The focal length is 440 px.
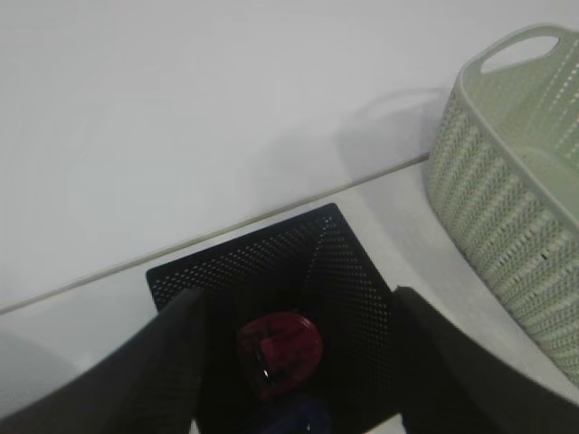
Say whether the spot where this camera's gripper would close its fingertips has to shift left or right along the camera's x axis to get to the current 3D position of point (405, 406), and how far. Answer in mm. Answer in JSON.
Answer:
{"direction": "right", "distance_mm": 25}

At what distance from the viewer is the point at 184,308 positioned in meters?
0.102

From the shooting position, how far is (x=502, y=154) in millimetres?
217

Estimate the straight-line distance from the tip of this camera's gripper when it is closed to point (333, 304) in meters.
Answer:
0.071

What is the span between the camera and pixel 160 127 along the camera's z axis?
1.046 feet

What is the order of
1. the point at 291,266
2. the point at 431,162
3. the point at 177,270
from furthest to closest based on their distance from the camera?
the point at 431,162, the point at 291,266, the point at 177,270

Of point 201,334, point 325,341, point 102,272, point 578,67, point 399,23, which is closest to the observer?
point 201,334

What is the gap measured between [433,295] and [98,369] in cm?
22.6

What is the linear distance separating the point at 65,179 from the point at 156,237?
7.3cm

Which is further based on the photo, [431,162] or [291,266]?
[431,162]

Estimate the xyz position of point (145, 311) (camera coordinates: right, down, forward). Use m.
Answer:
(-0.079, 0.059, 0.242)

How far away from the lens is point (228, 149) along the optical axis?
0.315 metres

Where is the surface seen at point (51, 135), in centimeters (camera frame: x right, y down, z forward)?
(-16.2, -4.5, 30.3)

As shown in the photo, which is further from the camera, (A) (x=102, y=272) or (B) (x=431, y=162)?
(B) (x=431, y=162)

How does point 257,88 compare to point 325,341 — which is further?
point 257,88

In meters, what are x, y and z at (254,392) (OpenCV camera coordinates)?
(-0.017, 0.092, 0.215)

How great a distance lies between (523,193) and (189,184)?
0.195 m

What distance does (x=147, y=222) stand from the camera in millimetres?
274

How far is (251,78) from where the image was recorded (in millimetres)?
361

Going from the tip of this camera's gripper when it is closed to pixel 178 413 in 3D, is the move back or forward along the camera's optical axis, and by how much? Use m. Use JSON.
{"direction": "back", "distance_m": 0.027}

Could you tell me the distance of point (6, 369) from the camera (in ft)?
0.715

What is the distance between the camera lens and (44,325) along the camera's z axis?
23.1 centimetres

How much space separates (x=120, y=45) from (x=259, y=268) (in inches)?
10.89

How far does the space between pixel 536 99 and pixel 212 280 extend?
0.926 ft

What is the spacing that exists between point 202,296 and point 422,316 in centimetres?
5.3

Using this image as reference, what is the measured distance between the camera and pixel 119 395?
71 mm

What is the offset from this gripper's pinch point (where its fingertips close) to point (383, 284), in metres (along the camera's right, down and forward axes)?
(0.029, -0.004, 0.028)
